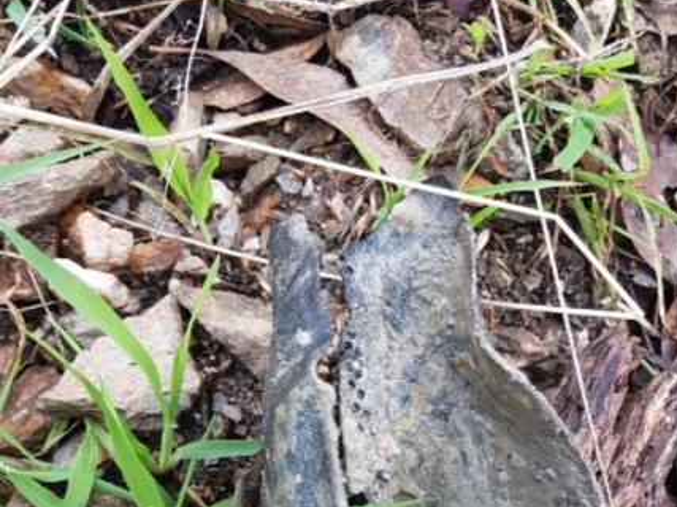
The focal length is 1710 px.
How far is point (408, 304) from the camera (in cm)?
37.7
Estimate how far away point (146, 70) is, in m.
0.43
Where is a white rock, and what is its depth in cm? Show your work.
Location: (127, 373)
Edge pixels: (49, 412), (181, 339)
Apparent span = sqrt((181 - 49)^2 + (412 - 339)^2) = 151 px
Actual span: about 3.5 cm
Distance from the camera = focal length * actual span / apparent span = 1710 * 3.5 / 151 = 39.6 cm
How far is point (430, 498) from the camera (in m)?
0.38
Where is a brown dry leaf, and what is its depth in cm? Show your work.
Location: (309, 95)
Edge pixels: (213, 51), (411, 163)
Apparent span = sqrt((411 - 213)^2 + (163 - 51)^2) = 227 px
Actual span: about 5.8 cm
Distance from the camera = focal length * actual span / apparent span = 1710 * 5.8 / 227 = 43.7 cm
